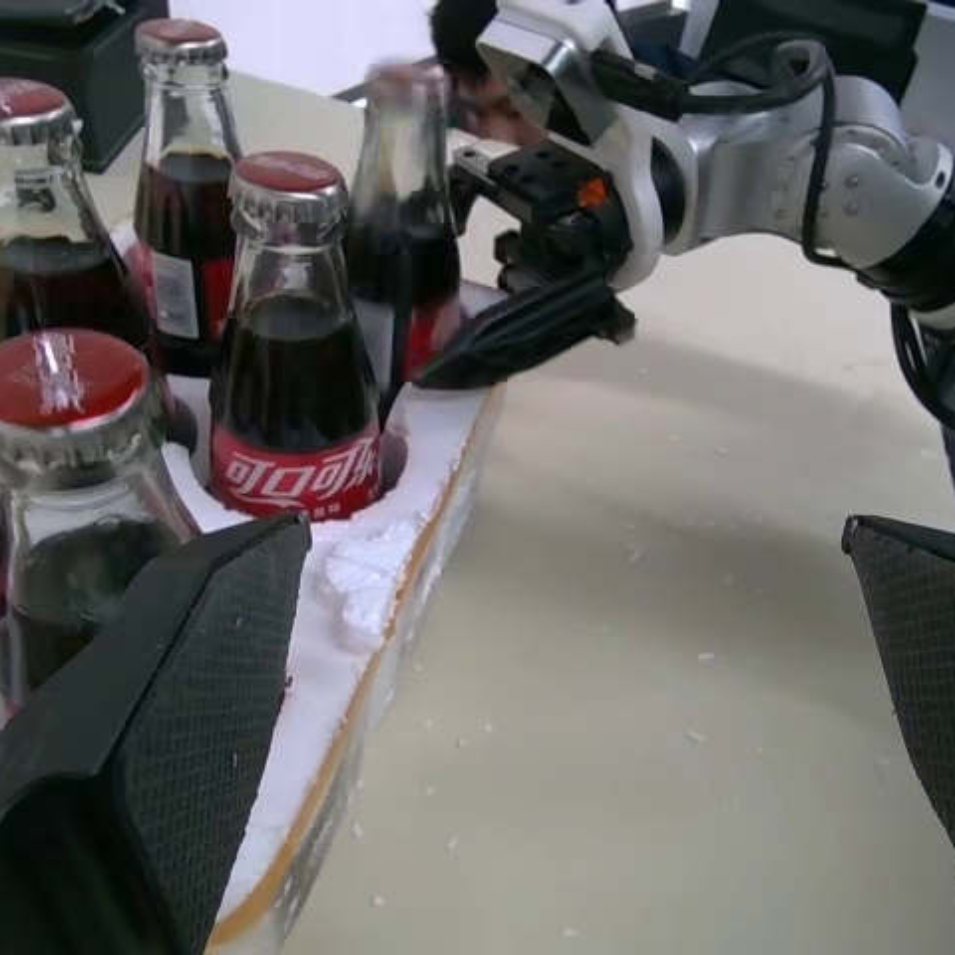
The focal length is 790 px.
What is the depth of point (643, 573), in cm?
35.6
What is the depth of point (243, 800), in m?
0.078
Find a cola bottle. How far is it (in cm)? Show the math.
Position in the image: (293, 382)
Edges: (225, 336), (361, 336)
Apparent span = 361 - 225 = 136 px
Physical span ≈ 3.6 cm
Distance from the camera = focal length * physical span / apparent span = 790 * 3.6 / 136 = 20.9 cm
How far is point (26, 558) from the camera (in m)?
0.136
